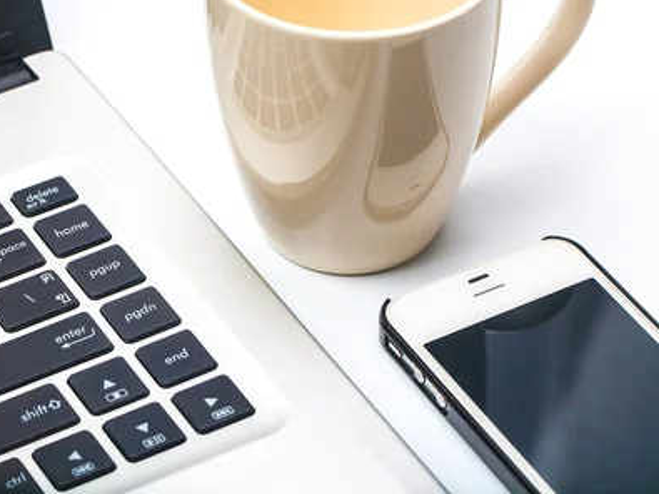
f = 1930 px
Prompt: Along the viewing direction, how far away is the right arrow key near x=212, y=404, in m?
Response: Looks like 0.52 m.

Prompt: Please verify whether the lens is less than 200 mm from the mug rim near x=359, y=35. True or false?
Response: False.

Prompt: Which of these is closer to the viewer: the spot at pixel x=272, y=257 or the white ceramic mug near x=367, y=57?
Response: The white ceramic mug near x=367, y=57 is closer.

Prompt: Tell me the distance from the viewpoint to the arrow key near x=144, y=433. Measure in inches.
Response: 20 in.

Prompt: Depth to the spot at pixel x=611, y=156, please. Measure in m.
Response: Approximately 0.60 m.

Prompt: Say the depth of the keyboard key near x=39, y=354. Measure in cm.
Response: The keyboard key near x=39, y=354 sits about 53 cm away.

